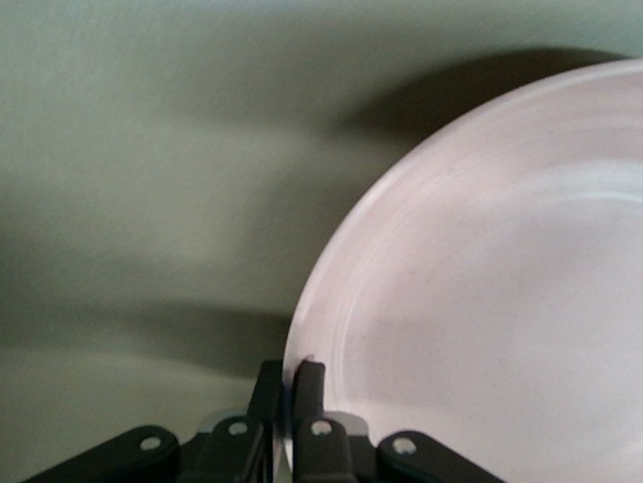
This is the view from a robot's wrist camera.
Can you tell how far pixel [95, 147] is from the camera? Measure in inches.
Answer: approx. 5.9 in
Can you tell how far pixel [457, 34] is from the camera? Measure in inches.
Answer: approx. 5.3 in
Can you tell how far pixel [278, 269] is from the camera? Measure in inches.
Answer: approx. 6.5 in
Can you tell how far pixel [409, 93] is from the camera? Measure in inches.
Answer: approx. 5.6 in
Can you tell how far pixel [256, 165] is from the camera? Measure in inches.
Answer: approx. 6.0 in
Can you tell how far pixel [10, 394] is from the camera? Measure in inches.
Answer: approx. 7.4 in
